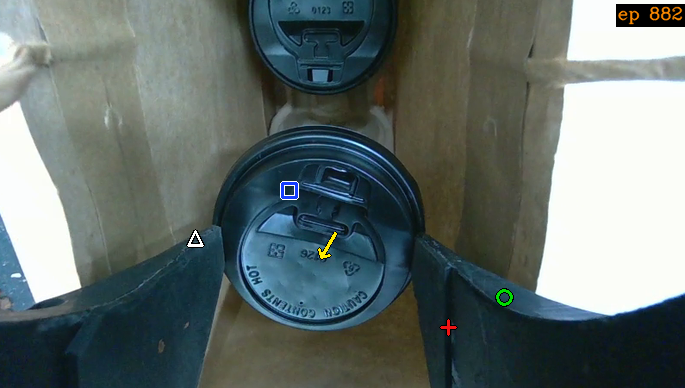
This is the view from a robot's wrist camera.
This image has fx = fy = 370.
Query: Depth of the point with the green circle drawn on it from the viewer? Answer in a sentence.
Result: The depth is 7.9cm.
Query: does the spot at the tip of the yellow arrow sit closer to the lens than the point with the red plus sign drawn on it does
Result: no
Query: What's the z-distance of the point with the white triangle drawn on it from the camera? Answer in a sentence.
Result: I'd estimate 12.6cm.
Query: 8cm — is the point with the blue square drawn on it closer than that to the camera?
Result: no
